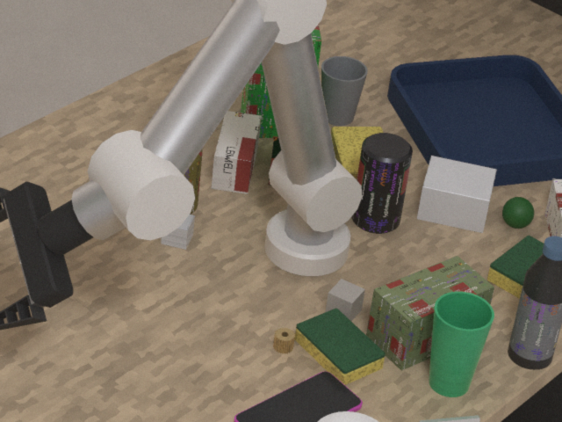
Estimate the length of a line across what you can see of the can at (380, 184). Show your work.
Real size ~ 13.2 cm
Edge pixels: (373, 232), (389, 134)
Size in the image = sqrt((389 - 373)**2 + (232 - 134)**2) = 99 px
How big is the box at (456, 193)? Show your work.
Real size ~ 9.0 cm
Edge pixels: (422, 186), (489, 201)
Size in the image = sqrt((489 - 422)**2 + (201 - 186)**2) = 69 px
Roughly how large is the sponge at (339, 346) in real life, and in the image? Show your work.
Real size ~ 10.1 cm
Edge pixels: (310, 319), (369, 374)
Size in the image = sqrt((369 - 310)**2 + (374 - 319)**2) = 81 px
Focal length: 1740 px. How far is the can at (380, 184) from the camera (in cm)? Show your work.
Depth = focal length * real size / size in the image = 1740 * 13.2 / 99 = 232.0 cm
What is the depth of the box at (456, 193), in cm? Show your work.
Depth = focal length * real size / size in the image = 1740 * 9.0 / 69 = 227.0 cm
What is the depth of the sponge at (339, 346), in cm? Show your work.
Depth = focal length * real size / size in the image = 1740 * 10.1 / 81 = 217.0 cm
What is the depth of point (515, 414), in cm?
325.9
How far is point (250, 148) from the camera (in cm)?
233.2
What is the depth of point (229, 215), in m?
2.301
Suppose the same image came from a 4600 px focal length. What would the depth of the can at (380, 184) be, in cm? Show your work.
Depth = focal length * real size / size in the image = 4600 * 13.2 / 99 = 613.3 cm
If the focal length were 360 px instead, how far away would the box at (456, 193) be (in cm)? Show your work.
Depth = focal length * real size / size in the image = 360 * 9.0 / 69 = 47.0 cm
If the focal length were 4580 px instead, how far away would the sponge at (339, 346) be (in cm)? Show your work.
Depth = focal length * real size / size in the image = 4580 * 10.1 / 81 = 571.1 cm
